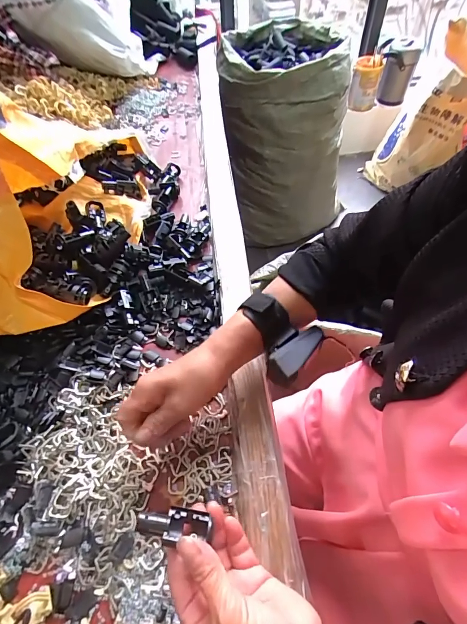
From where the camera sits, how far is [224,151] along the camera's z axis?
3.529 ft

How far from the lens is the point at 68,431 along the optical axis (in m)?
0.377

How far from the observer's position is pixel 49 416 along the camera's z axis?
1.227 ft

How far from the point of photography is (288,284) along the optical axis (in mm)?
360

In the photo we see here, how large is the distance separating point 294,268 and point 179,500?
25.6cm

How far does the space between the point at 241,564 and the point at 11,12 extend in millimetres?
1034

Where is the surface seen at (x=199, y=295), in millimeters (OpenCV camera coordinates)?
(-46, -23, 486)

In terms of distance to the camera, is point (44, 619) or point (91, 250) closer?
point (44, 619)

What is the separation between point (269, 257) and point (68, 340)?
3.772ft

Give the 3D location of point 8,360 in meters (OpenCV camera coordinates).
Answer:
(-0.267, 0.057, 0.423)

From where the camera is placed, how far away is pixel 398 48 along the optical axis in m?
1.411

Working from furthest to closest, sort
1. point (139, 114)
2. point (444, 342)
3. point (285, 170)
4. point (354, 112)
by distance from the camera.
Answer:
1. point (354, 112)
2. point (285, 170)
3. point (139, 114)
4. point (444, 342)

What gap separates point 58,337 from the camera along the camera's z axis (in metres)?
0.432

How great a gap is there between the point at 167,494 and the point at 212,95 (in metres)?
1.073

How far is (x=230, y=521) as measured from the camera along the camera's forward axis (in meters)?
0.271

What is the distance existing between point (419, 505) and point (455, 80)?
1.358 metres

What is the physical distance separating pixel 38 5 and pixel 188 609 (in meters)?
0.988

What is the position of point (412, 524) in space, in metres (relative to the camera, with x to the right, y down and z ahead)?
(0.097, 0.115, 0.193)

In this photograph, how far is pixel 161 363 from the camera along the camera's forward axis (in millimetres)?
433

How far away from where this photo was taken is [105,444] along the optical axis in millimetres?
372

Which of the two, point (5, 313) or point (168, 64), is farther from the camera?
point (168, 64)

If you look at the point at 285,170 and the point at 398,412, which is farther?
the point at 285,170

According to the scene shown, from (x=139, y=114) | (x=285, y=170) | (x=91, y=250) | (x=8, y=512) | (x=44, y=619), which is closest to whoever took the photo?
(x=44, y=619)
